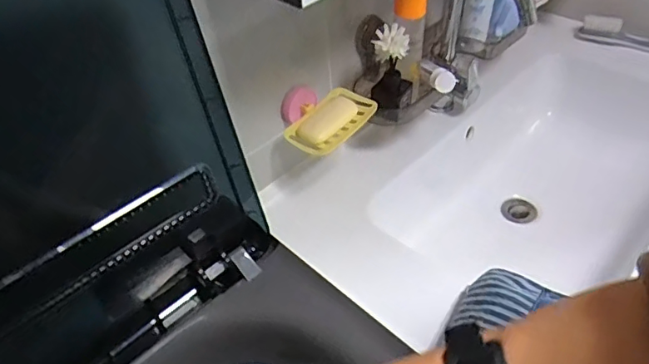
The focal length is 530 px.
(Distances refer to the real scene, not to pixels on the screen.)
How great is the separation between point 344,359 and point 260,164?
34.3 cm

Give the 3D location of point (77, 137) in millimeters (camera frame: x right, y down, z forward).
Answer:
(-227, -41, 484)

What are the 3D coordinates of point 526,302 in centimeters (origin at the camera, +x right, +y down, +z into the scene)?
(21.1, 12.6, 55.0)

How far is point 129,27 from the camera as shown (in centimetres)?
42.6

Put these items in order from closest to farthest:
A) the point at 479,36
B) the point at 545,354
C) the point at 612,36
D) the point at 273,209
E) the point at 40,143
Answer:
the point at 545,354, the point at 40,143, the point at 273,209, the point at 479,36, the point at 612,36

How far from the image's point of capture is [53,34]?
1.422ft

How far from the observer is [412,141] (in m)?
0.86

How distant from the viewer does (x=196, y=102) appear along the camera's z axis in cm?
45.9

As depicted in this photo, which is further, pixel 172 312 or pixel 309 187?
pixel 309 187

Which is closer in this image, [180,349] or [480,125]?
[180,349]

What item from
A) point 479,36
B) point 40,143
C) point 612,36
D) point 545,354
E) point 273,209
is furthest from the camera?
point 612,36

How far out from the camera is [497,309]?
0.54 metres

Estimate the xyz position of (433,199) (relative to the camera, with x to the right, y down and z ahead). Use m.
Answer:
(0.174, 0.027, 0.846)

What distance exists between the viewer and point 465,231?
0.85m

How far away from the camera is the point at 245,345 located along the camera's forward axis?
20.44 inches

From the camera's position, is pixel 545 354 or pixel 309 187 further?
pixel 309 187

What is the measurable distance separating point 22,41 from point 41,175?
126mm

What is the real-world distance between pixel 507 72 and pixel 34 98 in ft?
2.56

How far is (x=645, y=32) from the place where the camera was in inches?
37.04

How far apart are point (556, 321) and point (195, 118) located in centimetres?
32.9

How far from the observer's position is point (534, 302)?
55.1cm

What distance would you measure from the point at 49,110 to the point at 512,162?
2.600 ft

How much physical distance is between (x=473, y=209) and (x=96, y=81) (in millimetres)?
618
